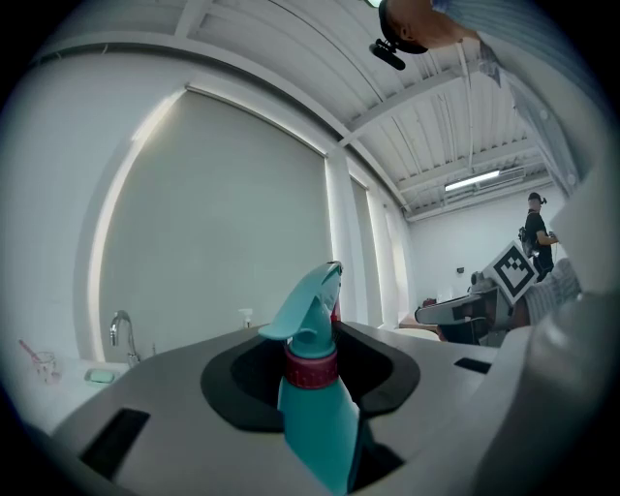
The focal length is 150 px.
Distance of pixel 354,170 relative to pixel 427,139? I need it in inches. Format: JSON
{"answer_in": 49.3}
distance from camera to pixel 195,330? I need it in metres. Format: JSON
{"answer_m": 0.521}
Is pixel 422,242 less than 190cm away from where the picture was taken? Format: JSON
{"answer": false}
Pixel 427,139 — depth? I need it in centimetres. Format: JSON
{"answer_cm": 146.5}
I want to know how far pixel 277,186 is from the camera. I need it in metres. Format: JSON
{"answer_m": 1.037}
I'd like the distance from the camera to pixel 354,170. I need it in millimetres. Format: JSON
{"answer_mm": 1807}
